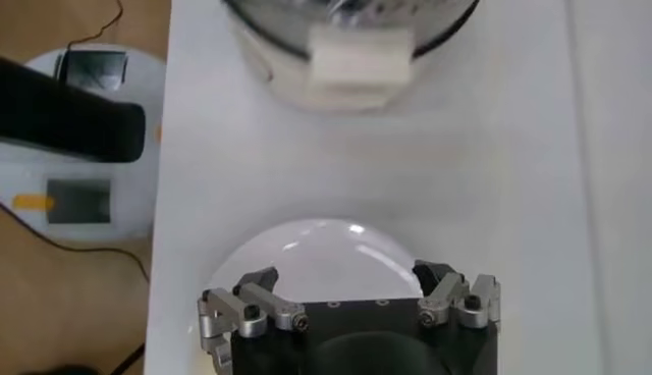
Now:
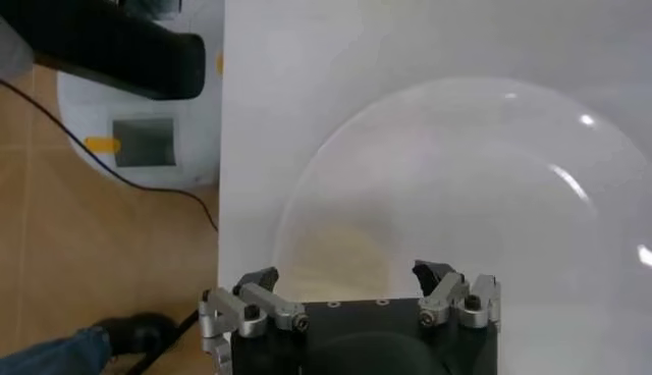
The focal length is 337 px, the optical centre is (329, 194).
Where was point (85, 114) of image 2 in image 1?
[17, 172]
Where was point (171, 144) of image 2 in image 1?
[107, 202]
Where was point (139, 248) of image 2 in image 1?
[64, 297]
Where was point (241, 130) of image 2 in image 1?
[167, 241]
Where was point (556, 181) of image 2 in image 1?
[379, 280]
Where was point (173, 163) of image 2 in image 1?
[107, 220]
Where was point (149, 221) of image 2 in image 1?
[78, 270]
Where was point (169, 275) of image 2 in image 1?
[96, 324]
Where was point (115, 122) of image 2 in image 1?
[50, 181]
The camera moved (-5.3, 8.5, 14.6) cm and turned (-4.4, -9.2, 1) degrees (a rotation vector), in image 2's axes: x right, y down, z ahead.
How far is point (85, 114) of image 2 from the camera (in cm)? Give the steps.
In image 1: (17, 172)
Lens distortion: small
With the camera's turn undone = (17, 172) rotated by (4.4, 9.2, -1) degrees = (103, 154)
Parallax in y = 154 - 114 = 40 px
Pixels from centre = 154 - 194 = -40 px
Depth = (focal length * move down - pixels from centre * move ahead) / parallax = (337 * 8.5 - (-40) * 14.6) / 40 = (2864.5 - (-584)) / 40 = 3448.5 / 40 = 86.2 cm
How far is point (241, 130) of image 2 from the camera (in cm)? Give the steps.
In image 1: (167, 241)
Lens distortion: small
With the camera's turn undone = (167, 241) rotated by (4.4, 9.2, -1) degrees = (231, 215)
Parallax in y = 215 - 130 = 85 px
Pixels from centre = 215 - 194 = 21 px
Depth = (focal length * move down - pixels from centre * move ahead) / parallax = (337 * 8.5 - 21 * 14.6) / 85 = (2864.5 - 306.6) / 85 = 2557.9 / 85 = 30.1 cm
